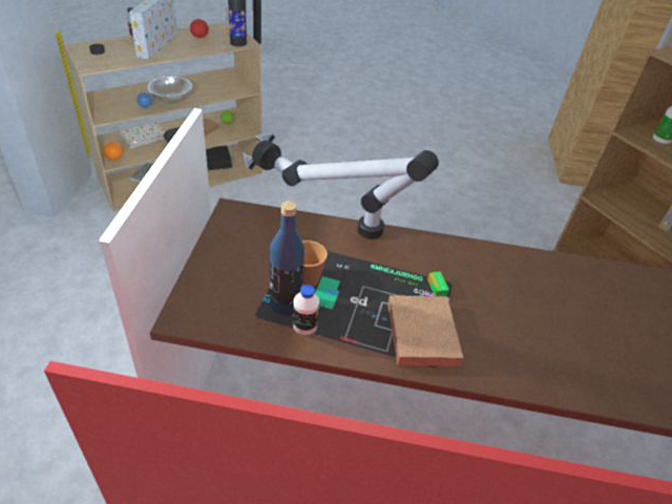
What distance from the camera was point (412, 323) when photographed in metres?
1.27

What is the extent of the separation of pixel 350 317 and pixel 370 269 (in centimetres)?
17.8

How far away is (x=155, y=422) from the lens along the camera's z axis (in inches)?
35.09

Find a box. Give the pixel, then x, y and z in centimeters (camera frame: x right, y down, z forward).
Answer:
[424,331], at (20.2, 18.0, 126.0)

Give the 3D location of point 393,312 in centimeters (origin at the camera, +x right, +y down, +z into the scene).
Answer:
(13.4, 14.1, 129.4)

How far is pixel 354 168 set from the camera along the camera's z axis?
1415 mm

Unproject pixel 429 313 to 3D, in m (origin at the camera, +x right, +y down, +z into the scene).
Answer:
(0.221, 0.144, 1.302)

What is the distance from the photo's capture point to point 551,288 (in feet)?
4.75

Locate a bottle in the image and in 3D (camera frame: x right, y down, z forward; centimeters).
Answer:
(306, 311), at (-6.6, 13.1, 120.8)

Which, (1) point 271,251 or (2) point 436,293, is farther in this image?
(2) point 436,293

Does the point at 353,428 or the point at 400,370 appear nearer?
the point at 353,428

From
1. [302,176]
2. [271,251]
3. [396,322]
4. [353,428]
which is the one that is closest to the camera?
[353,428]

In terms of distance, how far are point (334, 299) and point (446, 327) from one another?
0.28 metres

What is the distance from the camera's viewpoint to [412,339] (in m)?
1.24

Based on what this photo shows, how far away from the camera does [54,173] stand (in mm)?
2435

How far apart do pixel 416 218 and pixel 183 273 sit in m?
1.56

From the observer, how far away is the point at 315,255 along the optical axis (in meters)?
1.39

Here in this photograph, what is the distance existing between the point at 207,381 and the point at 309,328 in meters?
0.84

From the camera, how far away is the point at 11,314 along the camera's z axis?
2072 mm
